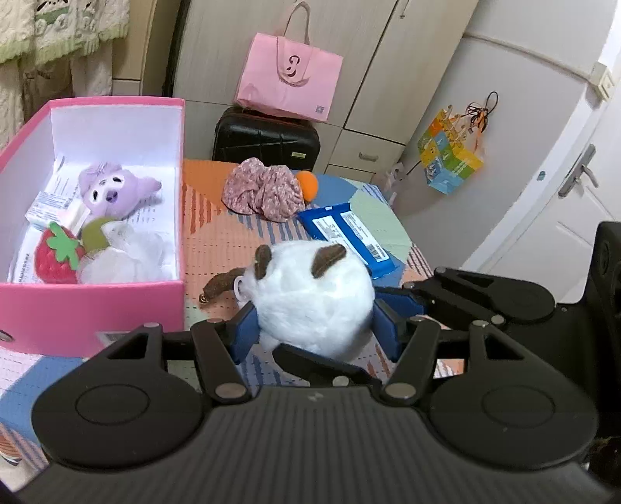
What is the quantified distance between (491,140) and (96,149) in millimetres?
1059

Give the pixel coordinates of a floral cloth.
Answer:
(264, 190)

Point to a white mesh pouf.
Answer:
[124,260]

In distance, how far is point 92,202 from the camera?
246 millimetres

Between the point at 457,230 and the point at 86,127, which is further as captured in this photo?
the point at 457,230

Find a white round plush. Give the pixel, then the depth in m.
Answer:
(314, 299), 0.135 m

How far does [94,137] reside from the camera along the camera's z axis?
290mm

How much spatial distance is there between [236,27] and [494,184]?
1002 mm

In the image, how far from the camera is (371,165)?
1333 mm

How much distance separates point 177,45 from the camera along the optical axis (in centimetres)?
78.3

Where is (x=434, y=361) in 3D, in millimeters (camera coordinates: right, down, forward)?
(36, 36, 75)

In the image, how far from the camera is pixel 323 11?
0.77m

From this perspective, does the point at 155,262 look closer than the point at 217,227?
Yes

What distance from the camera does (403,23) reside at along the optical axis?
83.7cm

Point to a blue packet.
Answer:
(349, 237)

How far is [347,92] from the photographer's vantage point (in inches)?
40.65

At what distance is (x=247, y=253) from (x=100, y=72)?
1066 mm

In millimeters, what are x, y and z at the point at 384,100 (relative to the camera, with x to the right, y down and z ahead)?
(293, -579, 1084)

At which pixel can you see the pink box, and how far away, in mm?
(117,299), 133 mm

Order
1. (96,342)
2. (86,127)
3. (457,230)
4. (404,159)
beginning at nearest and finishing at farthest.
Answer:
(96,342), (86,127), (457,230), (404,159)

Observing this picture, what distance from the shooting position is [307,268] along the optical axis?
144 millimetres

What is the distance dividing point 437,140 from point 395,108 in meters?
0.29

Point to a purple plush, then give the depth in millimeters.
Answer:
(113, 188), 261 millimeters
